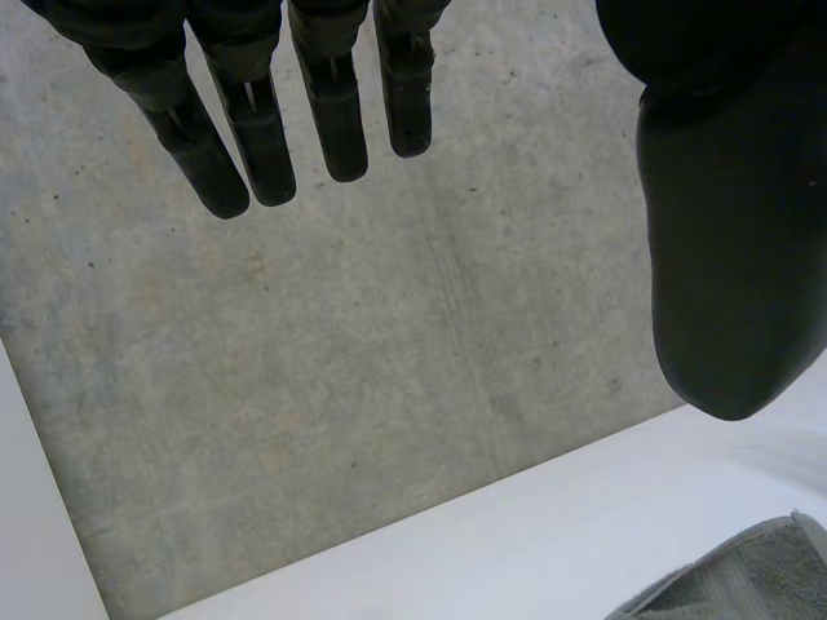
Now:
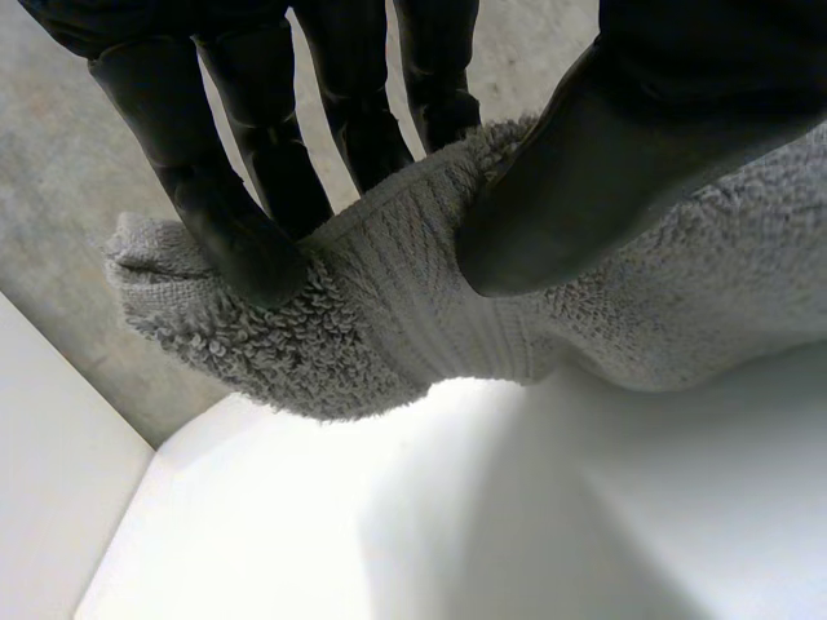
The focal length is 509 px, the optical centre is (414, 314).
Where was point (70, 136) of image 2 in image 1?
[161, 325]
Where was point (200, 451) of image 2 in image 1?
out of view
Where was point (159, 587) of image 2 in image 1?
out of view
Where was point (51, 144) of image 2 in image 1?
[143, 328]
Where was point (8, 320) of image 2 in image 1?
[37, 480]
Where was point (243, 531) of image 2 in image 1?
out of view
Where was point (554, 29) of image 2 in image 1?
[597, 325]
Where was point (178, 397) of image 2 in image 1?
[163, 585]
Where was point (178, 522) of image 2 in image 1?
out of view
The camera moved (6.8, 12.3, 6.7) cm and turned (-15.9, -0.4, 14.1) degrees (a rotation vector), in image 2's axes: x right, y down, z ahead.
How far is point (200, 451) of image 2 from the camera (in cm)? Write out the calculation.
In image 1: out of view, so can't triangulate
Estimated depth ≈ 56.9 cm
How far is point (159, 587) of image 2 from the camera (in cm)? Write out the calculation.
In image 1: out of view, so can't triangulate
Estimated depth ≈ 38.3 cm
